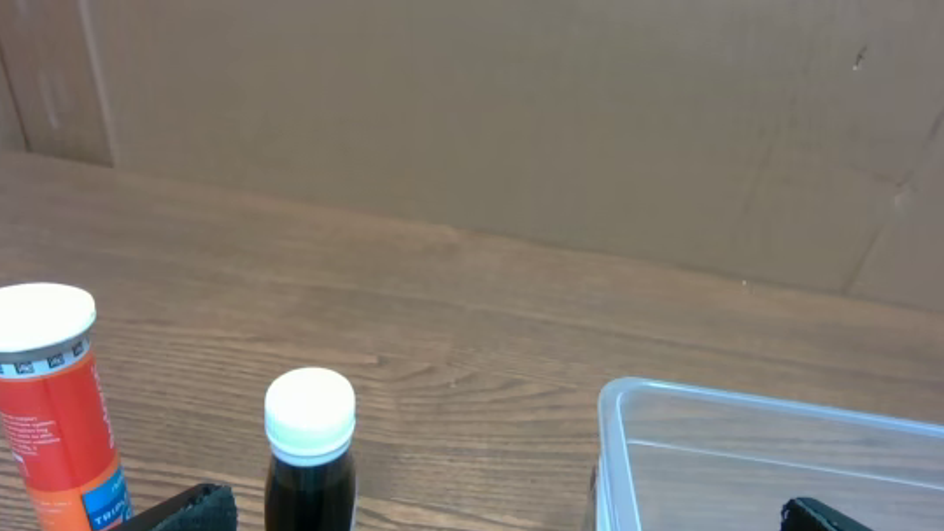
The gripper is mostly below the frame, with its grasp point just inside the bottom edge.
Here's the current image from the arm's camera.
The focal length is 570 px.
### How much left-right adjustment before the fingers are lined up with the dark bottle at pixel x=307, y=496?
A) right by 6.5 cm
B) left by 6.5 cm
B

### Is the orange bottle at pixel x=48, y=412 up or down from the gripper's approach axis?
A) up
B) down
B

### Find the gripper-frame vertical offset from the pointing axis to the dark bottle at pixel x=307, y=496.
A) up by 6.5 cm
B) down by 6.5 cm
B

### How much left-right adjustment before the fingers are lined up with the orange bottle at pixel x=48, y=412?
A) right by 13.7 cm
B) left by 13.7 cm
B

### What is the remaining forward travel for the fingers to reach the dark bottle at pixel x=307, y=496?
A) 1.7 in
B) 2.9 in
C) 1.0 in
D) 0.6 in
B

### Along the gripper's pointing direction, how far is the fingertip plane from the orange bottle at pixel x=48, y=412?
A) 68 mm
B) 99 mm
A

